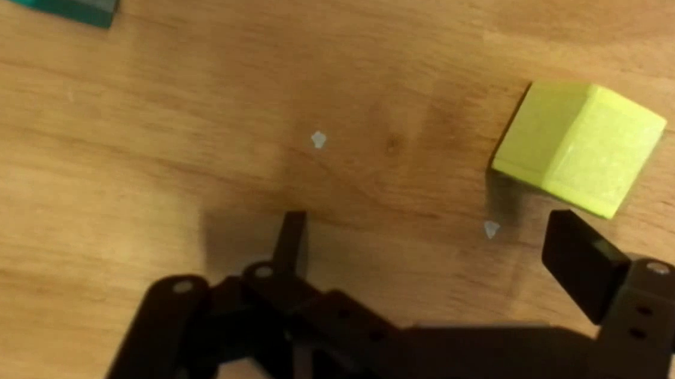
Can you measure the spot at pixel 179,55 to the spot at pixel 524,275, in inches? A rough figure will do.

6in

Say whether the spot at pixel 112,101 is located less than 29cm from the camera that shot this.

Yes

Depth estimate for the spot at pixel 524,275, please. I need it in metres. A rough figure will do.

0.17m

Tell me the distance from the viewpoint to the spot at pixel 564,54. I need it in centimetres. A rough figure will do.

15cm

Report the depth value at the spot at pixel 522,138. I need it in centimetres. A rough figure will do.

15cm

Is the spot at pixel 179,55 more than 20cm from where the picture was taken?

No

